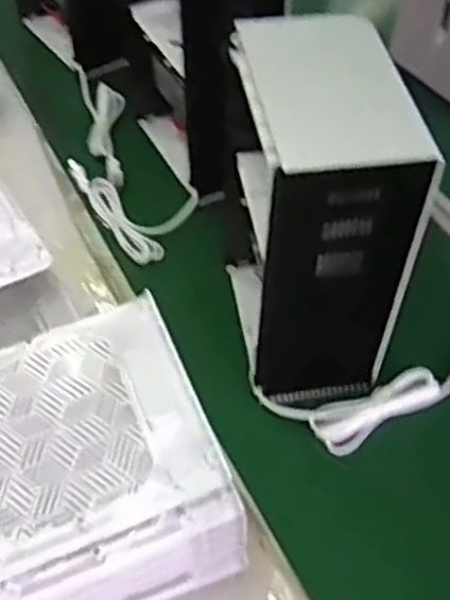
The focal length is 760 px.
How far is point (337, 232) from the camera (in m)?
0.69
